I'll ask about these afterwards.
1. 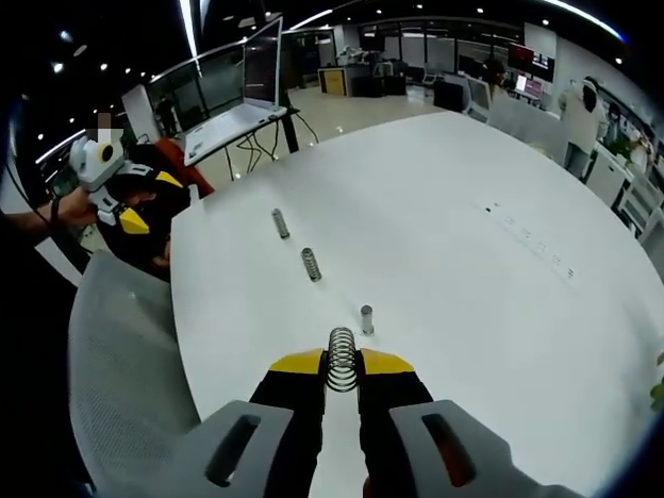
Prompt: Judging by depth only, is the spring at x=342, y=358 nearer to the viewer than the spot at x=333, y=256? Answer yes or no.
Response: yes

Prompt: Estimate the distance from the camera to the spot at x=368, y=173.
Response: 47.5 centimeters

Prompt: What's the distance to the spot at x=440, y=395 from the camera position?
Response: 18.7 centimeters

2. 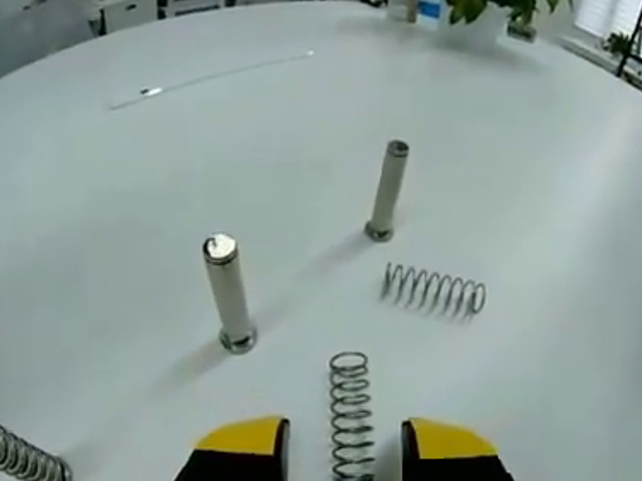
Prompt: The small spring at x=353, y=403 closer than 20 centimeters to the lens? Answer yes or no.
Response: yes

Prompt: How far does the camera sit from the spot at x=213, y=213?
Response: 21.4 centimeters

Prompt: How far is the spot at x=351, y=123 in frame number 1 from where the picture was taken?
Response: 290.9 centimeters

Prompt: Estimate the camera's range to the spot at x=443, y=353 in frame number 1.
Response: 21.8 centimeters

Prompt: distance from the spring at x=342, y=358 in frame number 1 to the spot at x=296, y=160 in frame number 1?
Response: 56.1 centimeters

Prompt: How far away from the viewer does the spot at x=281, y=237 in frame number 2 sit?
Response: 20.2 centimeters

